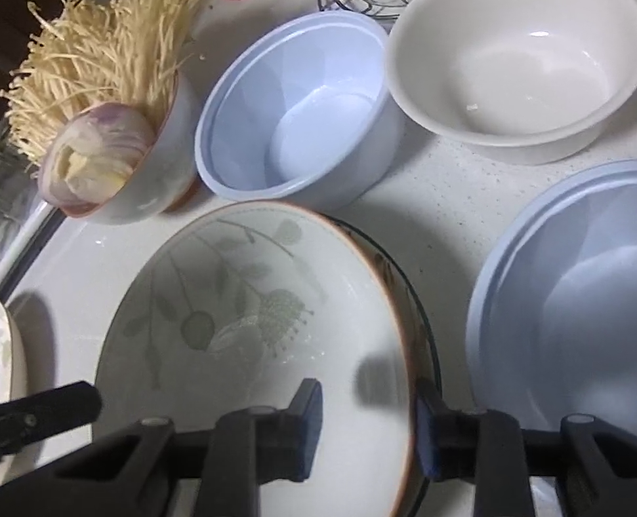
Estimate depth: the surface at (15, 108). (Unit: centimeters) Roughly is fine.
Roughly 28 cm.
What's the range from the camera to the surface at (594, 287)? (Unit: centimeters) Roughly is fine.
Its depth is about 17 cm.
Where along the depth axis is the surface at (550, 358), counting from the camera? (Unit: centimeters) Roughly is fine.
It's roughly 17 cm from the lens.
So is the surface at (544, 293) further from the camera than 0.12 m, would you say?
Yes.
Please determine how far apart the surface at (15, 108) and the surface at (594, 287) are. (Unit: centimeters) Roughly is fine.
I get 36 cm.
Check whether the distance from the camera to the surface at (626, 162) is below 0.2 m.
Yes.
